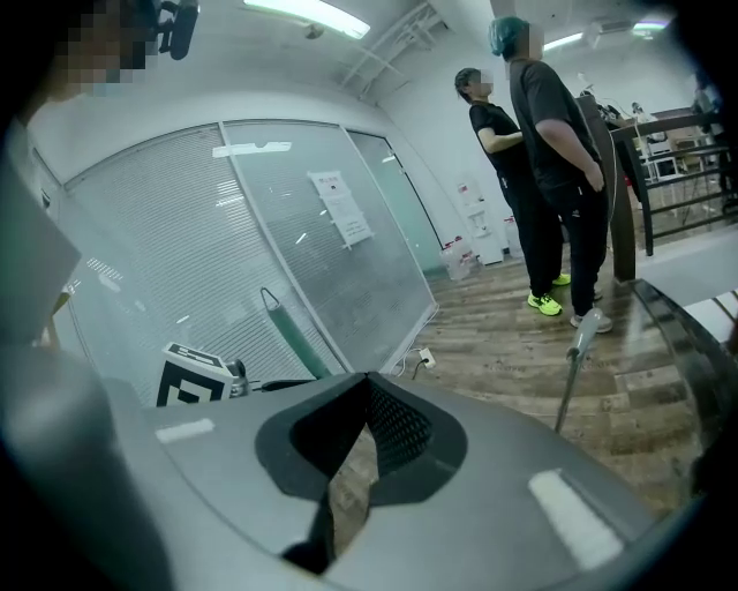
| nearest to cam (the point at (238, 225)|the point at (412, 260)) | the point at (238, 225) |
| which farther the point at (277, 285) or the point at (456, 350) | the point at (456, 350) |
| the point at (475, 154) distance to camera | 6 feet |
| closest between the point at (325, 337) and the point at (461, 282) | the point at (325, 337) |
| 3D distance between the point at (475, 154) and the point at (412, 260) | 6 feet |
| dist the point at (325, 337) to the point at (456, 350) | 3 feet |
